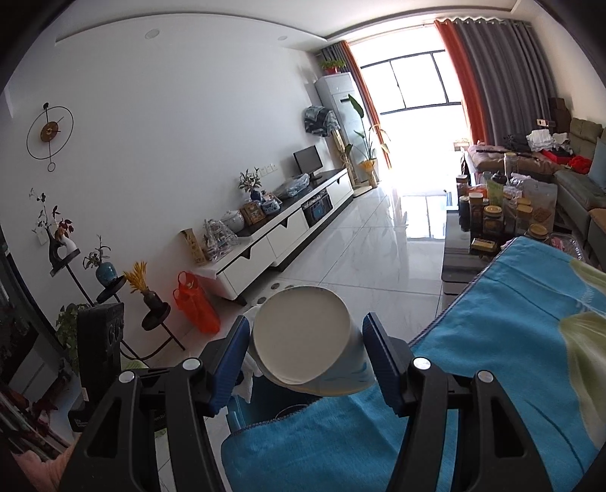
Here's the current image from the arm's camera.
Q1. Measure how far the white paper cup at (303, 337) and the white TV cabinet at (280, 235) are from each other. Reply in plain English.
A1. About 5.9 ft apart.

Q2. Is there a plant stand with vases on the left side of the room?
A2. Yes, there is.

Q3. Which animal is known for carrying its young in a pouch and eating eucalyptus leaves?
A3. The koala carries its young in a pouch and eats eucalyptus leaves.

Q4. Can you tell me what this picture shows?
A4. A two-fingered gripper is at a white cup-like object in a bright living room, beside a table covered with a blue cloth.

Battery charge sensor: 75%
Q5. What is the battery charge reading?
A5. The battery charge reads 75%.

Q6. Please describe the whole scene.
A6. This is a living room with white walls, a shiny tiled floor and a long white cabinet along the left wall. A crowded low table and a sofa are on the right, and a tall window with grey and orange curtains is at the back. In the foreground, black gripper fingers are on either side of a pale round object next to a table with a blue cloth.

Q7. I'm wondering how far the spot at pixel (215, 176) is from the spot at pixel (333, 386). Reply in plain English.
A7. That's roughly 6.4 ft.

Q8. What is the true 3D distance from the low coffee table at (456, 243) to the spot at pixel (377, 172)? Reply in plain English.
A8. About 8.5 ft, straight-line.

